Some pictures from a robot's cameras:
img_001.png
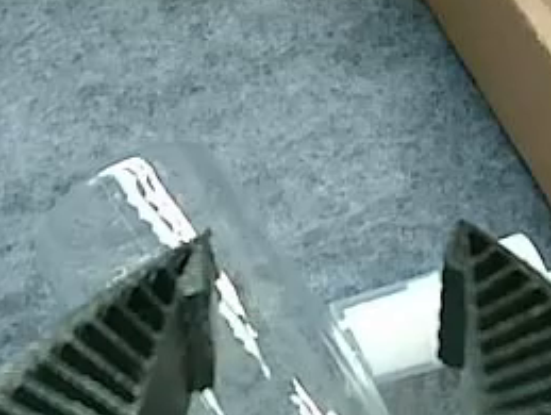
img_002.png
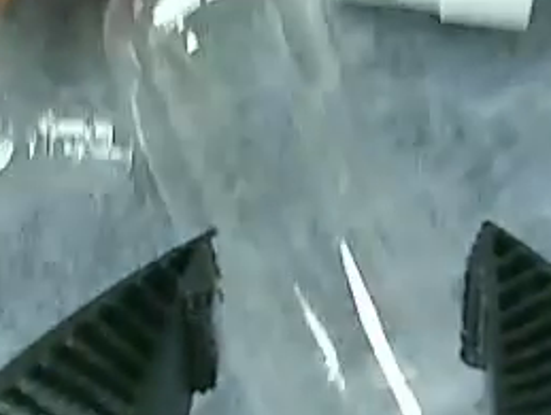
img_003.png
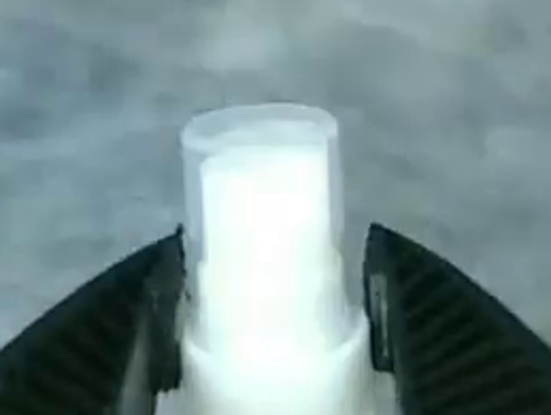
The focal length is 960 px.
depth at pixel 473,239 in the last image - 15 cm.
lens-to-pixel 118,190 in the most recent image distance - 15 cm.
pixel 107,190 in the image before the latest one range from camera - 20 cm.
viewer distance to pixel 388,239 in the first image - 21 cm.
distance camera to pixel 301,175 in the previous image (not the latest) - 20 cm.
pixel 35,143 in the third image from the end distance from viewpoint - 23 cm.
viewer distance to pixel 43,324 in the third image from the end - 21 cm.
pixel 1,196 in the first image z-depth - 22 cm.
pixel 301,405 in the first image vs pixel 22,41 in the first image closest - Pixel 301,405 in the first image.
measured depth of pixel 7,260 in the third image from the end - 21 cm.
